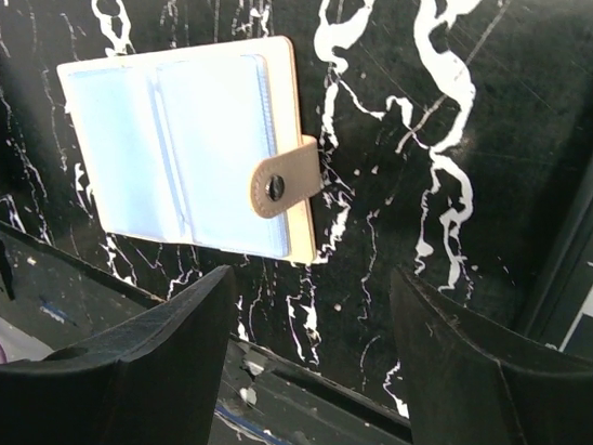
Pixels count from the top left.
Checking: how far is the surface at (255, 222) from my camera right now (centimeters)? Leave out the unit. 21.1
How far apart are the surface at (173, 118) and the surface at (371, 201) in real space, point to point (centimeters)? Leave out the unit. 10.8
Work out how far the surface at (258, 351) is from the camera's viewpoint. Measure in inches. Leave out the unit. 10.7
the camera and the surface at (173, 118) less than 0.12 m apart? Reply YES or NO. NO
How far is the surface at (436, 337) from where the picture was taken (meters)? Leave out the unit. 0.092
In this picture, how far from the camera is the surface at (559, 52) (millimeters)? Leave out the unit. 127
